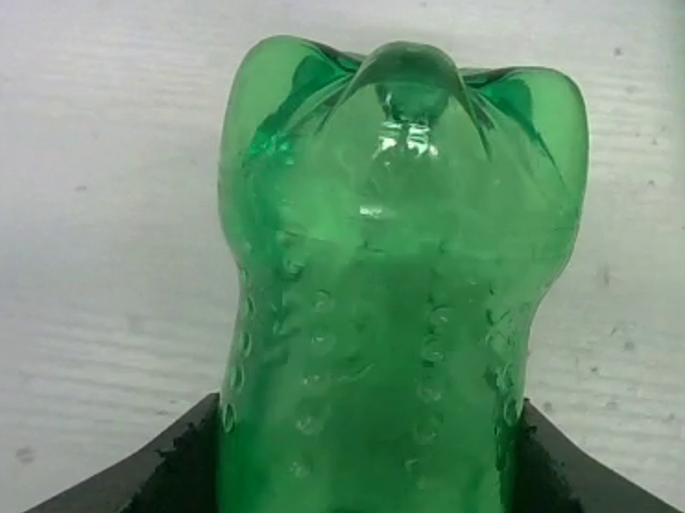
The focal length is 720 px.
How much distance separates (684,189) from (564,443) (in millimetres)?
97

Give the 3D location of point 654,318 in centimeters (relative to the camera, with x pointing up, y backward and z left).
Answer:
(-1.6, -18.1, -8.2)

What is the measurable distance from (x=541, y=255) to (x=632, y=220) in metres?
0.08

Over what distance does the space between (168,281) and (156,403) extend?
32 millimetres

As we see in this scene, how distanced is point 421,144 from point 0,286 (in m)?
0.13

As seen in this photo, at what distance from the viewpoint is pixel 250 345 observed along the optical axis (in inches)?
4.56

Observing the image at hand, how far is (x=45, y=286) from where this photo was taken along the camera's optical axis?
7.44 inches

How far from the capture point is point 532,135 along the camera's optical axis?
11.2 cm

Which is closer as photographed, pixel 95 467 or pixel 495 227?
pixel 495 227

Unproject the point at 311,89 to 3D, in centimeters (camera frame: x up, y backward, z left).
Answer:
(2.4, -10.8, 0.4)

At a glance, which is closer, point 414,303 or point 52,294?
point 414,303

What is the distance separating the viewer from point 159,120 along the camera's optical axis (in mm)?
186

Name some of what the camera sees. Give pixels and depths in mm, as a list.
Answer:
- green bottle (372, 438): 108 mm

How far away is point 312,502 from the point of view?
110 mm

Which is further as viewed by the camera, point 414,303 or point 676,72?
point 676,72

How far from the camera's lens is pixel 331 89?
0.352 ft

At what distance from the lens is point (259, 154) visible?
0.353 feet

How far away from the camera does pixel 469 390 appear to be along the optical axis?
0.11 meters
